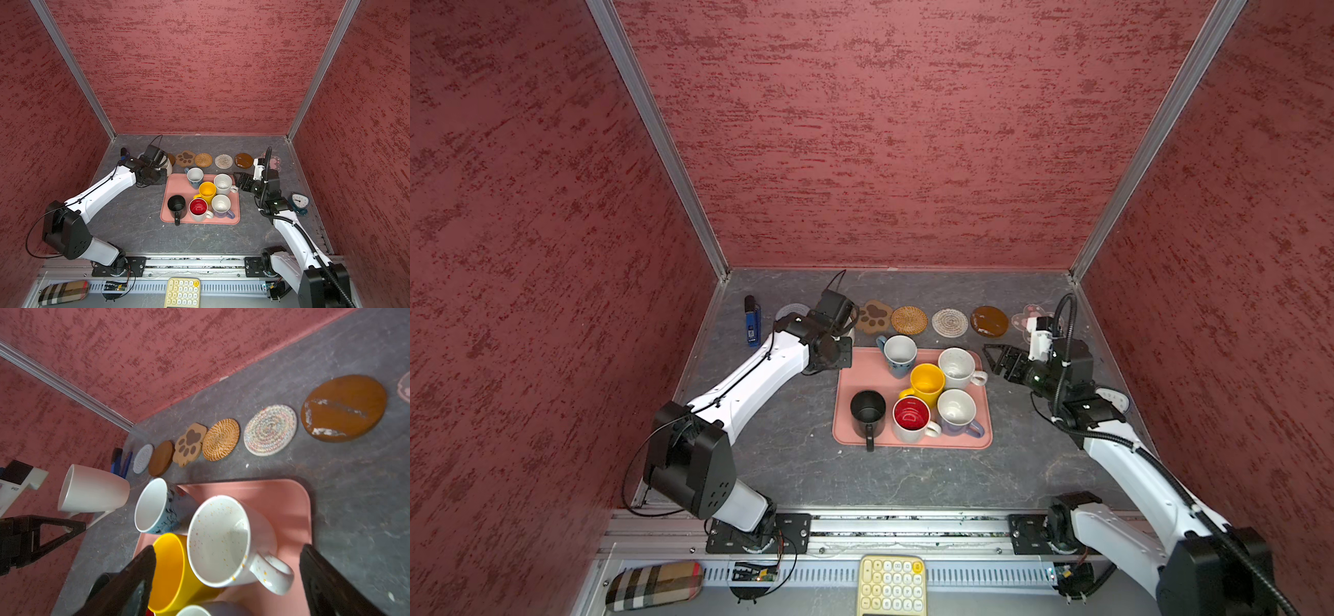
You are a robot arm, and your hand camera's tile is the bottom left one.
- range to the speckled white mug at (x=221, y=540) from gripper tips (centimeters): 18.1
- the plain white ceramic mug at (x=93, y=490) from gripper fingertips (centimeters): 33.5
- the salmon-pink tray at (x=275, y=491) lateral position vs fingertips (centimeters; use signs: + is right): 8.4
